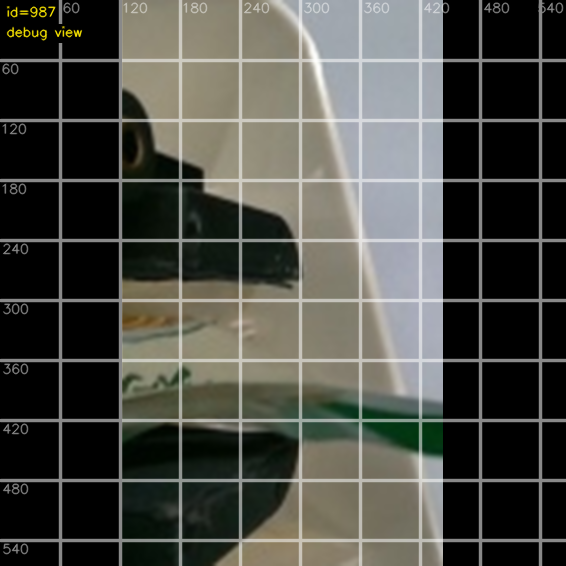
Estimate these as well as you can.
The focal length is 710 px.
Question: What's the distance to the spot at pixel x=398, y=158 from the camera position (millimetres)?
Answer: 328 millimeters.

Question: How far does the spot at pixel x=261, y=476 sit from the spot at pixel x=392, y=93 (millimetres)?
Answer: 275 millimeters.

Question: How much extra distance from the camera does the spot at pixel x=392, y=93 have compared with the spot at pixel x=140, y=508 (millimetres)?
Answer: 260 millimeters.

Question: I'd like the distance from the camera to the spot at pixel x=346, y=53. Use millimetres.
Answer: 327 millimeters.

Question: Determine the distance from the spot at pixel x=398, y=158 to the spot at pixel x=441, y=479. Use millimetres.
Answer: 145 millimeters.

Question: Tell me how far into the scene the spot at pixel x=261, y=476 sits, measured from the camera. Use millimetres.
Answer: 89 millimeters.

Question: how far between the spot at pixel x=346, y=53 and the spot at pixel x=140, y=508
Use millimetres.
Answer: 287 millimeters.

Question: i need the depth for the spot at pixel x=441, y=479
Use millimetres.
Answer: 308 millimeters.

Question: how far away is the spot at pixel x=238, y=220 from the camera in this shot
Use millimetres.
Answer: 86 millimeters.

